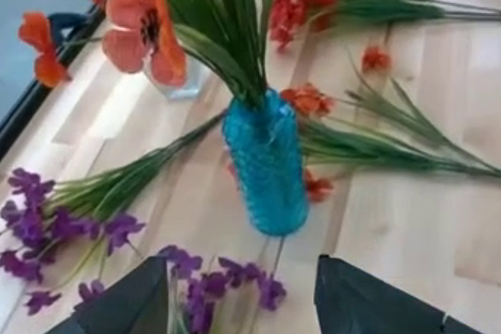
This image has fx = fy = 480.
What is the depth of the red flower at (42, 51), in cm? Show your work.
Real span ≈ 3.7 cm
Opposite edges: (27, 14), (56, 84)
Span in pixels = √((56 − 27)² + (84 − 14)²) = 76 px
Distance from the camera = focal length × real span / span in pixels = 480 × 3.7 / 76 = 23.4 cm
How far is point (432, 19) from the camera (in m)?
0.528
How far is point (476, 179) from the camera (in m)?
0.396
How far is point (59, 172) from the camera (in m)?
0.535
